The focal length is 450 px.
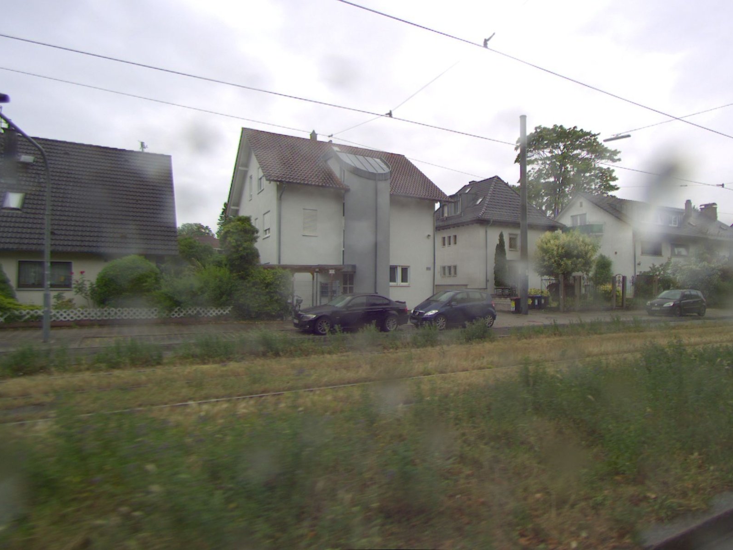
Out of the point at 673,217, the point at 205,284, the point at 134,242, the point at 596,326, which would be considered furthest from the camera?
the point at 673,217

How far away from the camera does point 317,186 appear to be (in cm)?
2602

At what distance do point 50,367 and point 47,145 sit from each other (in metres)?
21.5

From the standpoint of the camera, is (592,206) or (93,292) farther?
(592,206)

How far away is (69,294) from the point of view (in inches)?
824

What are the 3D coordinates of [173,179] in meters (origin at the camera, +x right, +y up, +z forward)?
(-10.86, 5.19, 26.37)

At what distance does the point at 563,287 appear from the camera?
111 feet

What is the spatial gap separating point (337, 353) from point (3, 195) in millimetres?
20226

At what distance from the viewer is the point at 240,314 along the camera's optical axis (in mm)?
19265

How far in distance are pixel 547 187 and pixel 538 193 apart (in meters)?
2.24

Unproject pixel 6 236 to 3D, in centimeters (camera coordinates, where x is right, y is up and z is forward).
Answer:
(-1496, 153, 1989)

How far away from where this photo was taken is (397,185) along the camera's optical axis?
28305 millimetres

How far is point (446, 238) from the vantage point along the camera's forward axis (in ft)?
127

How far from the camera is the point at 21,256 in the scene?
2027 centimetres

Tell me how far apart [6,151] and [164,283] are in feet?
36.8

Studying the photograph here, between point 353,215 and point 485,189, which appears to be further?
point 485,189

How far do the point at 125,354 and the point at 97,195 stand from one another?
57.6 feet

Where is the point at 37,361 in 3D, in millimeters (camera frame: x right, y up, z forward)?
(-5930, -1506, 8581)

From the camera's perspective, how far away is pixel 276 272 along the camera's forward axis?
1961 centimetres

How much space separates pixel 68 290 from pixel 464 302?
57.2 ft

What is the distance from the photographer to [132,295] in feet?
65.3

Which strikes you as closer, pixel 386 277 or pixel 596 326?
pixel 596 326

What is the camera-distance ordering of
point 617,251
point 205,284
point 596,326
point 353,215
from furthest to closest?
point 617,251 > point 353,215 > point 205,284 > point 596,326
